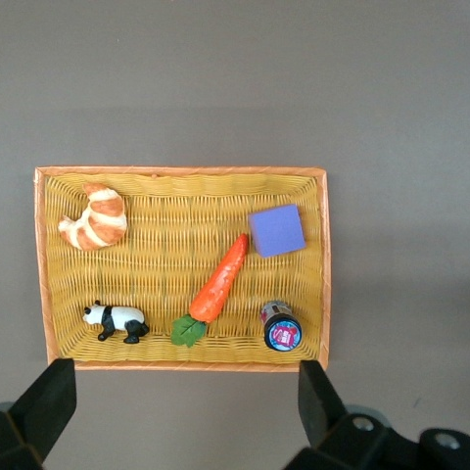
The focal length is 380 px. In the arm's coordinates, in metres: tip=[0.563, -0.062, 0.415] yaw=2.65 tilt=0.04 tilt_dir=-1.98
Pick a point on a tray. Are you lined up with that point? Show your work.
Tray: at (41, 264)
Where the gripper would land: (205, 266)
Gap right in the picture ≈ -0.223 m
Gap up in the picture ≈ 0.014 m
Picture right, in the arm's axes = (cos(yaw), sin(yaw)) = (cos(2.65), sin(2.65)) = (-0.882, 0.472)
Picture up, in the arm's axes = (-sin(yaw), cos(yaw)) = (-0.472, -0.882)
Move = gap right × picture right + gap up × picture up = -0.223 × (-0.882, 0.472) + 0.014 × (-0.472, -0.882) = (0.190, -0.118) m
Target = tip + move = (0.563, -0.062) + (0.190, -0.118) = (0.753, -0.180) m
Length of the move = √(0.190² + (-0.118)²) = 0.224 m
Lined up (within 0.02 m)? 0.224 ≥ 0.02, so no
